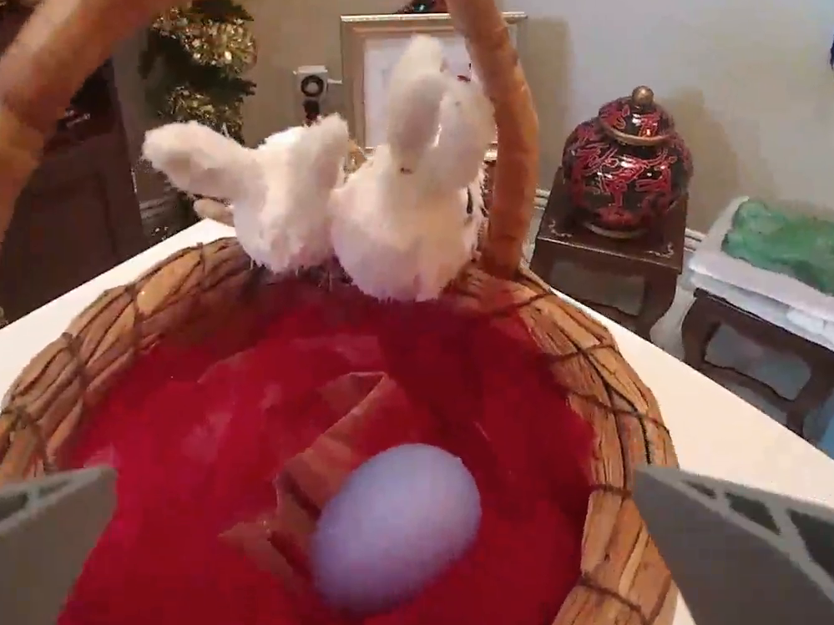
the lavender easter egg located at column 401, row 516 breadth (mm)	36
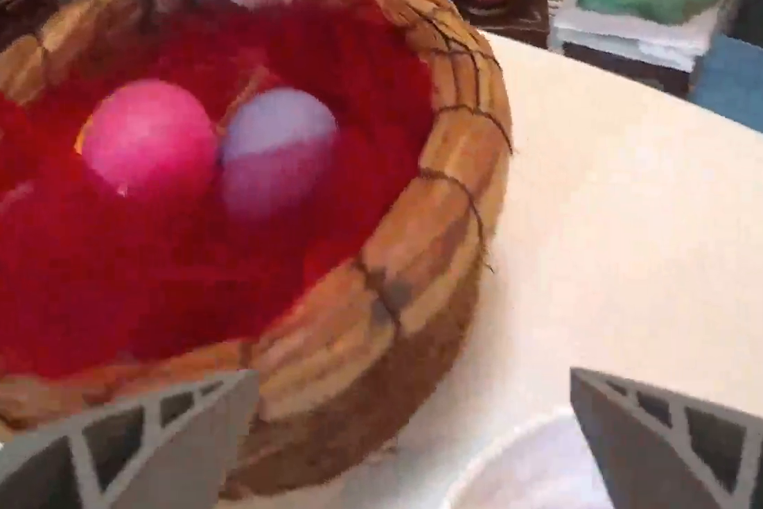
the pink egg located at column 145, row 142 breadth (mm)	42
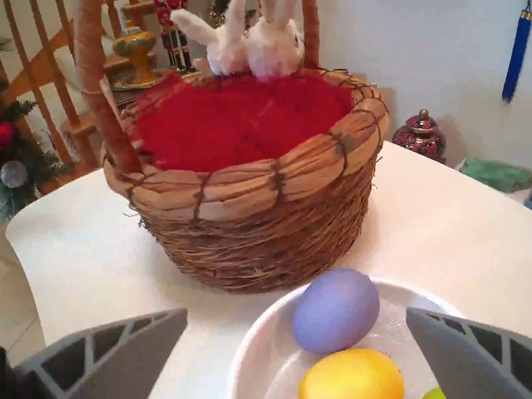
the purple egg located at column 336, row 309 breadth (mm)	52
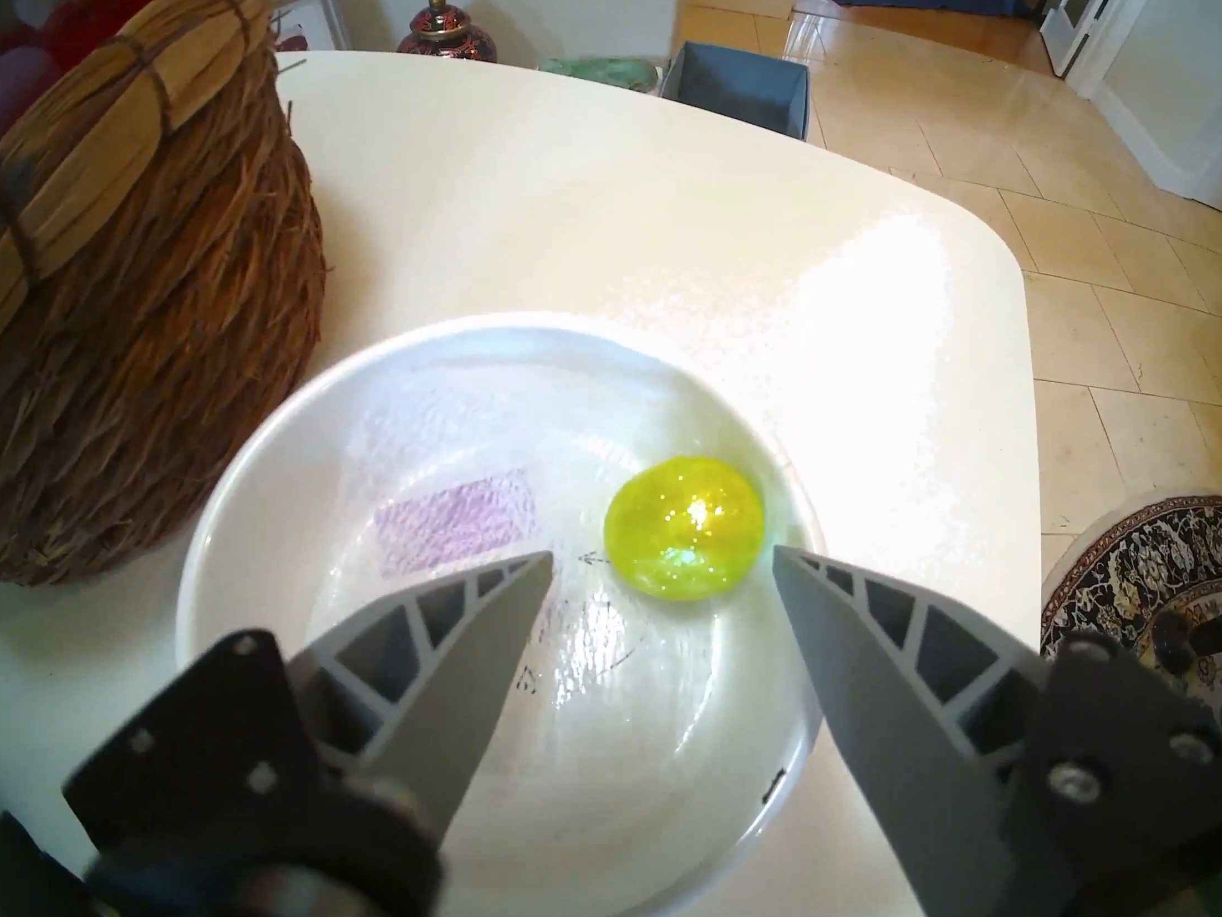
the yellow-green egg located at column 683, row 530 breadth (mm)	39
